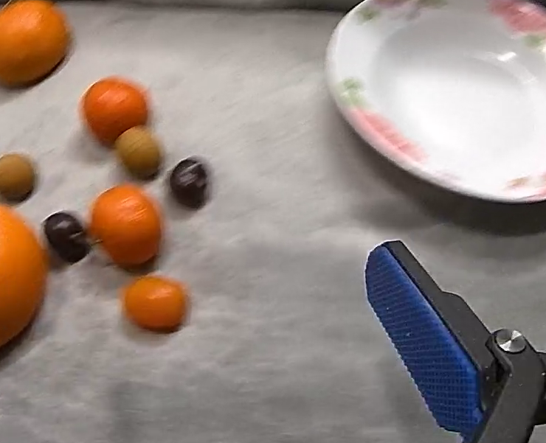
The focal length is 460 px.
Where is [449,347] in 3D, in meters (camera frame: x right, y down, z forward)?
(0.035, 0.026, 0.082)

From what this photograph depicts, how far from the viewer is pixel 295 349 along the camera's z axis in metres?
0.19

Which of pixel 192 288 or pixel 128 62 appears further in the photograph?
pixel 128 62

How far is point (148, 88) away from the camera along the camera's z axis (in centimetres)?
27.9

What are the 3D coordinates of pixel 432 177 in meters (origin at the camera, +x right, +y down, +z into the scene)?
(0.075, -0.017, 0.203)

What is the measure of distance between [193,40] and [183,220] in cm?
14.8

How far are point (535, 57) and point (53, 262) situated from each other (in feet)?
1.05

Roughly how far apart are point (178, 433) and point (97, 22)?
309 millimetres

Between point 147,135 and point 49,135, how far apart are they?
0.08 m

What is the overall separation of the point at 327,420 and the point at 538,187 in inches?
5.63

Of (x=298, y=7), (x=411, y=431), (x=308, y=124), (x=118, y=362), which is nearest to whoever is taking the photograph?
(x=411, y=431)

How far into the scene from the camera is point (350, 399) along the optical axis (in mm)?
178

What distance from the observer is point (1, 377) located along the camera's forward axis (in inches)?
7.19

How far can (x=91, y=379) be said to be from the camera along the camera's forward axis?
0.18 meters

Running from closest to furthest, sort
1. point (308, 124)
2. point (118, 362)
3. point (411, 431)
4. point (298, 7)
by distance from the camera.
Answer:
point (411, 431)
point (118, 362)
point (308, 124)
point (298, 7)

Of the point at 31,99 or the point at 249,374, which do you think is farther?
the point at 31,99

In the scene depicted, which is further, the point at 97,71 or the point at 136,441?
the point at 97,71

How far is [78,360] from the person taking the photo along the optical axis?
7.47 inches

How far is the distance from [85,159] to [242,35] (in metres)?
0.14

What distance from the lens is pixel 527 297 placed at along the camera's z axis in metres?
0.19

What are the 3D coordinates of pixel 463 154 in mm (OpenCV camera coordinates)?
(108, -31, 237)

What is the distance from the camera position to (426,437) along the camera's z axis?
167mm

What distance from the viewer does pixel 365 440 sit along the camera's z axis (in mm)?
169
